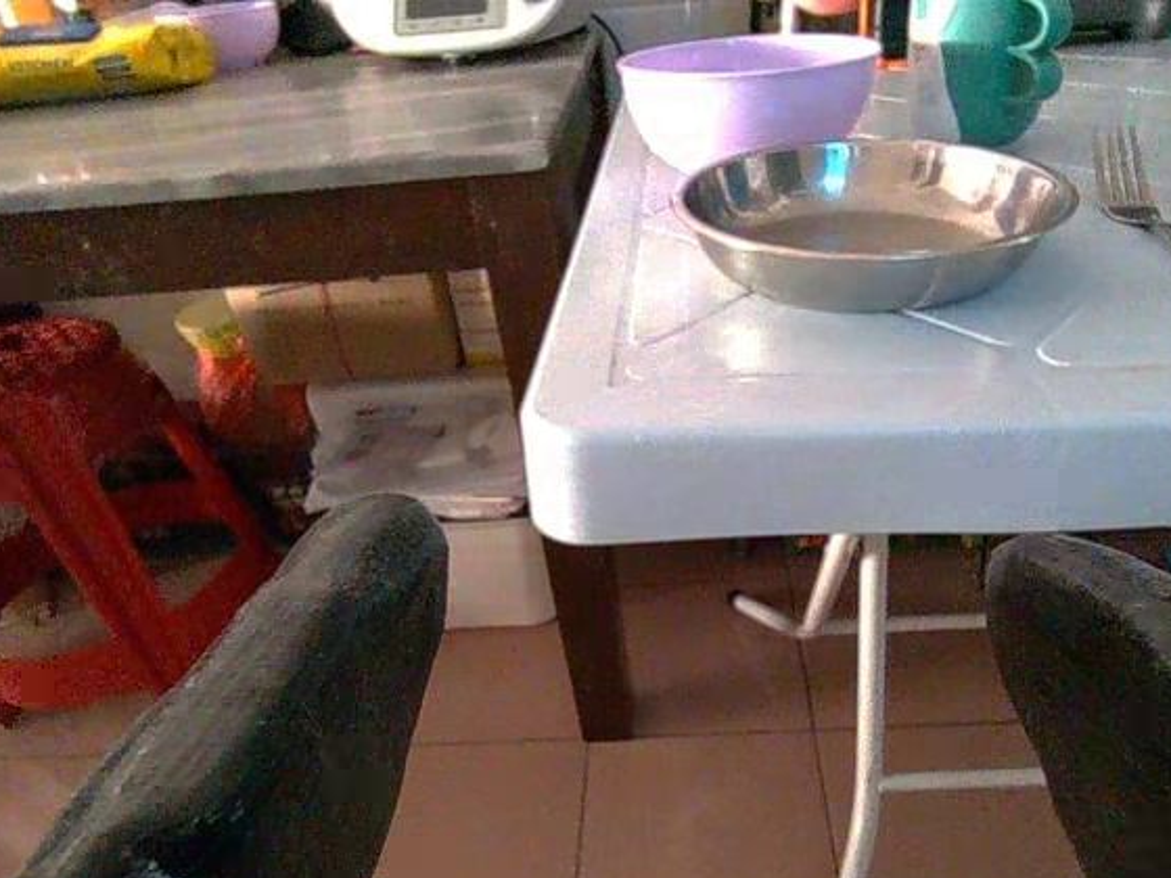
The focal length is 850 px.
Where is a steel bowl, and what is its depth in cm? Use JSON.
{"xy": [850, 224], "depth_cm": 38.5}
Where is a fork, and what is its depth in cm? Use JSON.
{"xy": [1119, 166], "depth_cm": 43.3}
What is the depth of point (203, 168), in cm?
61.4
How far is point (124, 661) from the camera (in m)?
1.038
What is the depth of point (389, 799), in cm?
8.6
